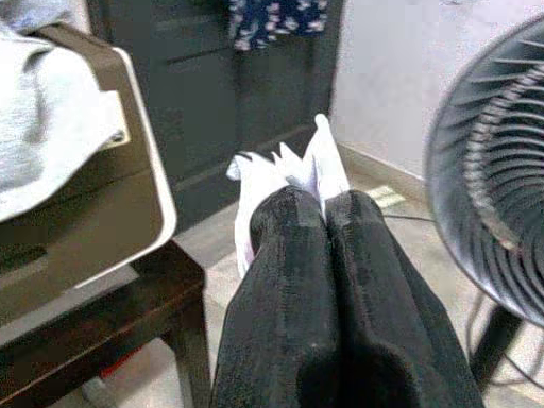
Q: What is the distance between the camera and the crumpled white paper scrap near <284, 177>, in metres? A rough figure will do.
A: 0.11 metres
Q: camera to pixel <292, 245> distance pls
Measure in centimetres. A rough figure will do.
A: 7 centimetres
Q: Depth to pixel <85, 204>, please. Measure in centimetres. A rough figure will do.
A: 39 centimetres
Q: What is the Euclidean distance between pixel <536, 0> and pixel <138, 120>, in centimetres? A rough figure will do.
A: 103 centimetres
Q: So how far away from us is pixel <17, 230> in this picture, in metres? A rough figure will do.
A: 0.36 metres
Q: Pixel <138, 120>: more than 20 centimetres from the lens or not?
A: Yes
